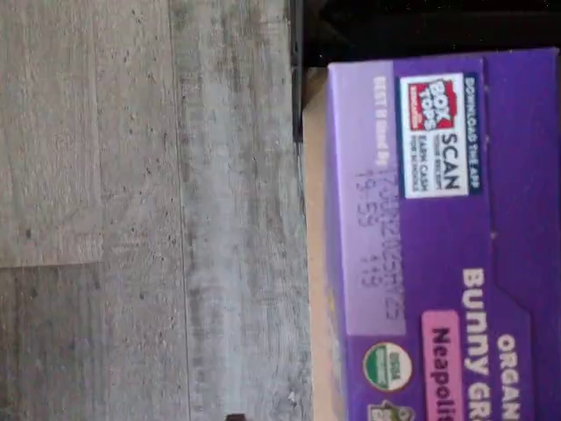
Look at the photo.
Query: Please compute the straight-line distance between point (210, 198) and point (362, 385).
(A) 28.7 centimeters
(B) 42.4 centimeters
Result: A
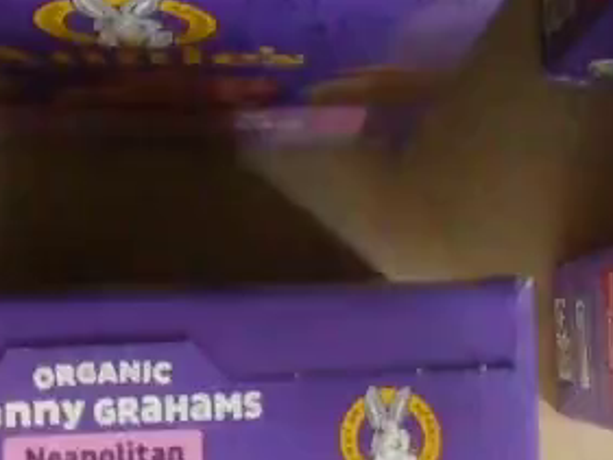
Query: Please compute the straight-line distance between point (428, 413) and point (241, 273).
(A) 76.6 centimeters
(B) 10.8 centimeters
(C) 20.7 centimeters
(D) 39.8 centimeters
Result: C
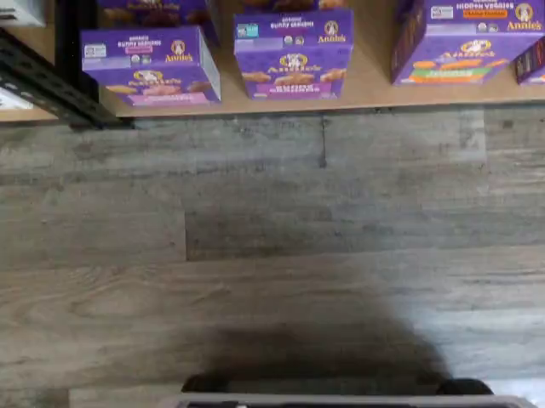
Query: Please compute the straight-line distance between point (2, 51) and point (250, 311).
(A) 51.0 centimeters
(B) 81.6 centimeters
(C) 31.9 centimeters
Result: A
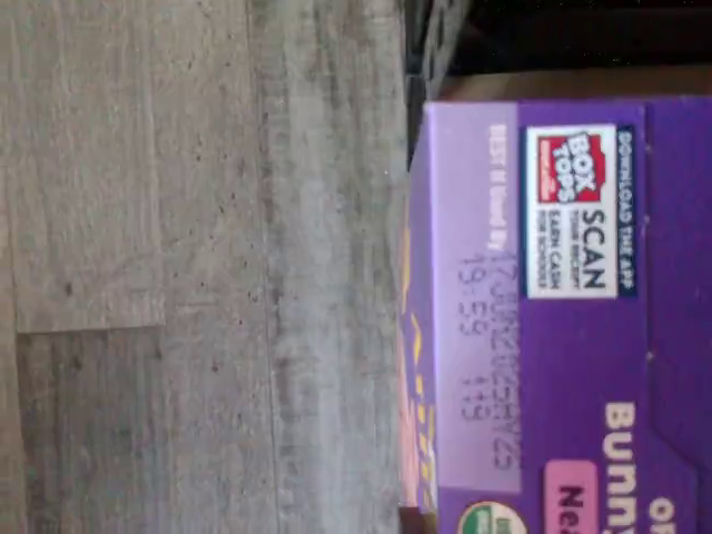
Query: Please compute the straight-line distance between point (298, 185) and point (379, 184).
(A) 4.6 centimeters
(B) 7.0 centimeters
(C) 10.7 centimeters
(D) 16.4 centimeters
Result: A
